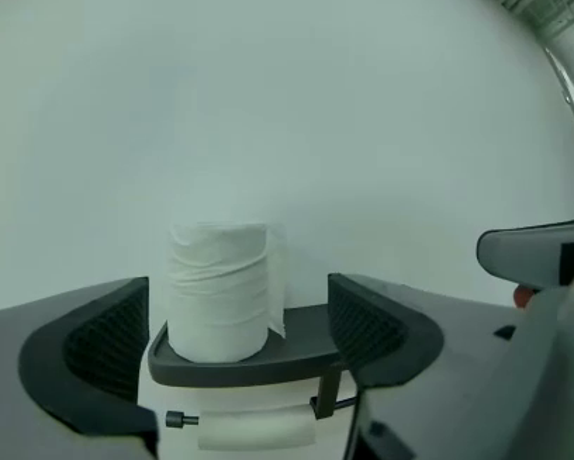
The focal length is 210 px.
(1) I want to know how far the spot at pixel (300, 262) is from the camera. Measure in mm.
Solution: Its depth is about 260 millimetres.
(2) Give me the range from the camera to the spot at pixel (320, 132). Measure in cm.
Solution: I'd estimate 27.0 centimetres.
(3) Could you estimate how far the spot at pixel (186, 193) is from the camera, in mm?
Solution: Depth: 230 millimetres.
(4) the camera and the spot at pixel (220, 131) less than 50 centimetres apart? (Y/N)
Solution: Y
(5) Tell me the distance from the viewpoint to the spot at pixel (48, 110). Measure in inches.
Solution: The spot at pixel (48, 110) sits about 6.6 inches away.
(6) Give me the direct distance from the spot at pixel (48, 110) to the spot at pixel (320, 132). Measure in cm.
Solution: It's about 43.4 centimetres.
